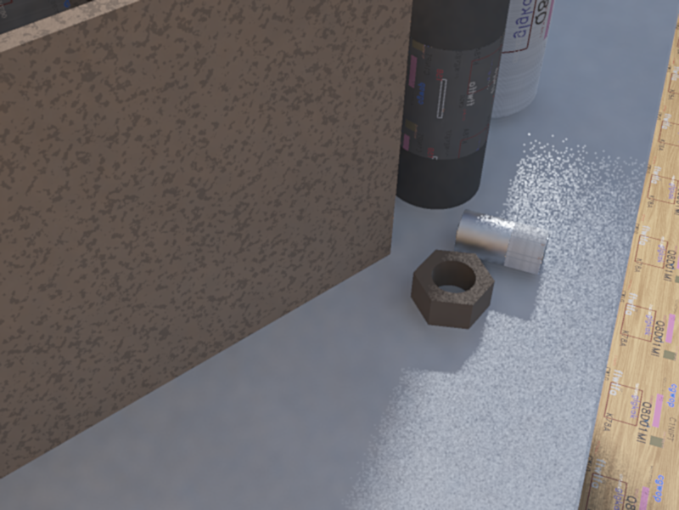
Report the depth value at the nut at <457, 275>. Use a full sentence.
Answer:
Relative to the camera, the nut at <457, 275> sits at a depth of 57.2 cm.
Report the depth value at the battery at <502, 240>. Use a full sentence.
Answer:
Relative to the camera, the battery at <502, 240> sits at a depth of 57.3 cm.
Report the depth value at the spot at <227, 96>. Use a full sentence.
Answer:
Relative to the camera, the spot at <227, 96> sits at a depth of 43.3 cm.
